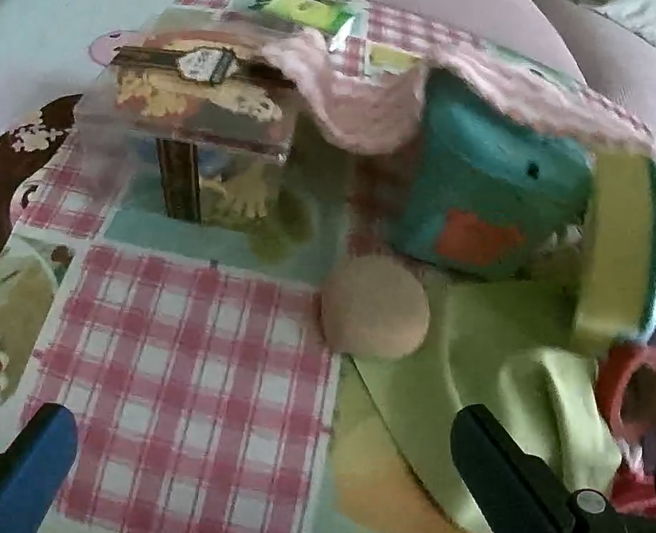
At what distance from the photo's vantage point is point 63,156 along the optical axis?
0.709ft

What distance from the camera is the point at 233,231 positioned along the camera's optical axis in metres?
0.216

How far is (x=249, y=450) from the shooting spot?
0.163 m

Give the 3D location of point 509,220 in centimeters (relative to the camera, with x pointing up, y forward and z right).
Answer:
(2.1, 18.6, 8.2)

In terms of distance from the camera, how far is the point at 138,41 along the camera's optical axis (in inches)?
7.54

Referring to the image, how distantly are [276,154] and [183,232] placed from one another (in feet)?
0.223

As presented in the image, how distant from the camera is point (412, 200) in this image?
20.1 centimetres

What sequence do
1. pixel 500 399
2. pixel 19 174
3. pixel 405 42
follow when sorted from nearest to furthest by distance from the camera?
pixel 500 399 < pixel 19 174 < pixel 405 42

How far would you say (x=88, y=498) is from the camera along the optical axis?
13.5 centimetres

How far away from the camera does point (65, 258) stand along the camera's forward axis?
185 mm

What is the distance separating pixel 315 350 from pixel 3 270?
15.7cm

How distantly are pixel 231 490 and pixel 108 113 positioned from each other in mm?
164

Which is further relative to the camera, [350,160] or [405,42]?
[405,42]

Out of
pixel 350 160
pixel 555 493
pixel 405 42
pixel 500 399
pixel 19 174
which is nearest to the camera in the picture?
pixel 555 493

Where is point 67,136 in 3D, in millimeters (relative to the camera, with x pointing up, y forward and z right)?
(81, 224, -153)

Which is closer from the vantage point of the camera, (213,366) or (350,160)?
(213,366)

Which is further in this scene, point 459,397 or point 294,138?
point 294,138

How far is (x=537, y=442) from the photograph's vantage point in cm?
16.6

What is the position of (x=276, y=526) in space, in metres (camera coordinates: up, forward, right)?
(-0.101, 0.149, -0.017)

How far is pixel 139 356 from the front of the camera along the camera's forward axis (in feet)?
0.562

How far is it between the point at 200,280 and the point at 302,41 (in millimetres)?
128

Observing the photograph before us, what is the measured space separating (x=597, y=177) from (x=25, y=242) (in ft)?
0.866

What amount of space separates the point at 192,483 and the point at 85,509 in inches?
1.79
